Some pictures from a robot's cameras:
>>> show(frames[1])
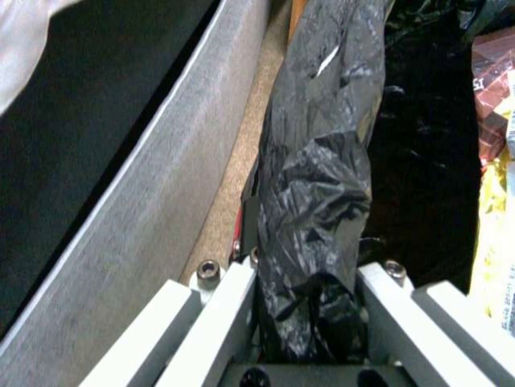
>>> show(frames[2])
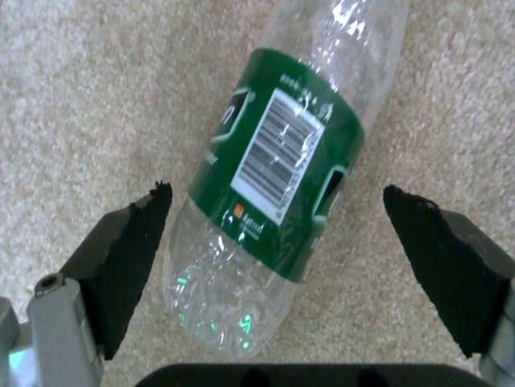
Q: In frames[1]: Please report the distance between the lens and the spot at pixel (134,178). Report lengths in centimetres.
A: 27.5
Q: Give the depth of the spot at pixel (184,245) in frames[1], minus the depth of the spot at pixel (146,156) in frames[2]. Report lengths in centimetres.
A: 23.3
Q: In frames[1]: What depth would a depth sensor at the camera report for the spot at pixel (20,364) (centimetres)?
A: 19.3
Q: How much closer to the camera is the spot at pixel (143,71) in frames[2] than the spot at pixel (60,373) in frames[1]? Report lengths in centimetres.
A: 4.9
